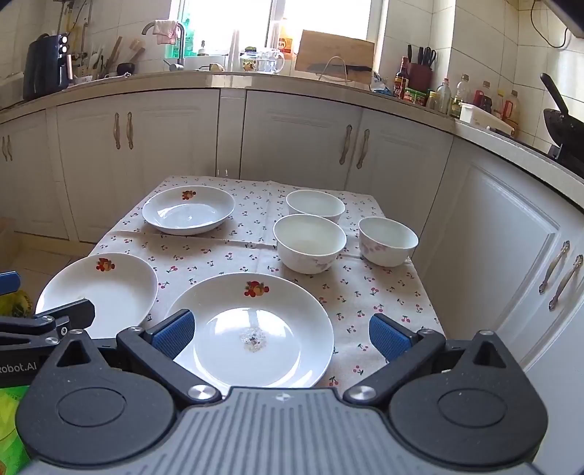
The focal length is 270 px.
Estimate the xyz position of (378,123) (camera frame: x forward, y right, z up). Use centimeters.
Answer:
(79.8, 32.0, 42.2)

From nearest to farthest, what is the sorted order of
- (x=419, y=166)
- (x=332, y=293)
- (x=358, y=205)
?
(x=332, y=293)
(x=358, y=205)
(x=419, y=166)

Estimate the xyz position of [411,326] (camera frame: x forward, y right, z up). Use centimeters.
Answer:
(33.0, 17.5, -10.4)

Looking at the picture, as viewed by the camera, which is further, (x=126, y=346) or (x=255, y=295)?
(x=255, y=295)

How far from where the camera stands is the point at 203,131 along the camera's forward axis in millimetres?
831

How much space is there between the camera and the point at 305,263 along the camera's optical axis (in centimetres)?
37.2

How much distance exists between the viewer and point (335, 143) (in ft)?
2.80

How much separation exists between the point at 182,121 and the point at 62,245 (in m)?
0.95

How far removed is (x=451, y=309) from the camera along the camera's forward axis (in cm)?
78.4

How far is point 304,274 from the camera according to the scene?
40.6 cm

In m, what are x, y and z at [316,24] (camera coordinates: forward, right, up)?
(1.031, 0.174, 1.157)

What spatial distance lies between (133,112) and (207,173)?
375mm

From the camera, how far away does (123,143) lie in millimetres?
834

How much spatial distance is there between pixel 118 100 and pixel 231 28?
0.70 m

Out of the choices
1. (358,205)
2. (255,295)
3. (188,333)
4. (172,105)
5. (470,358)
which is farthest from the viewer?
(172,105)

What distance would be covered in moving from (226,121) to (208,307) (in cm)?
70.4

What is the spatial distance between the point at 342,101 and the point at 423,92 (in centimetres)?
63.0

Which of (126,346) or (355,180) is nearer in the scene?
(126,346)

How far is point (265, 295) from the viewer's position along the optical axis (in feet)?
1.12

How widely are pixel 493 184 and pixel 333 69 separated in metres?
0.84

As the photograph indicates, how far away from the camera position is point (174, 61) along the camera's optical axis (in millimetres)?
986

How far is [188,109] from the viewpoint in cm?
78.4

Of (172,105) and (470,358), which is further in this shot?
(172,105)
